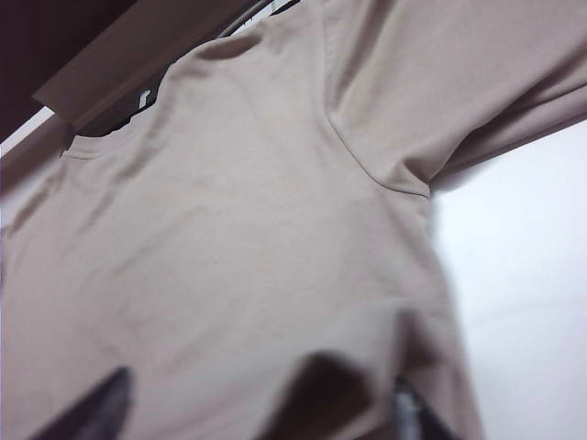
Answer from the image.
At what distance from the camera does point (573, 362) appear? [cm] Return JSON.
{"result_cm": 16.4}
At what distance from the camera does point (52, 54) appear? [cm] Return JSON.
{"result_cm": 48.8}
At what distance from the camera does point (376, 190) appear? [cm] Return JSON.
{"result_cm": 23.5}
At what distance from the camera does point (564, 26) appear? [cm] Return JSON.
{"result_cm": 20.6}
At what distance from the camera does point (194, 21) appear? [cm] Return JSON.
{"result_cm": 43.3}
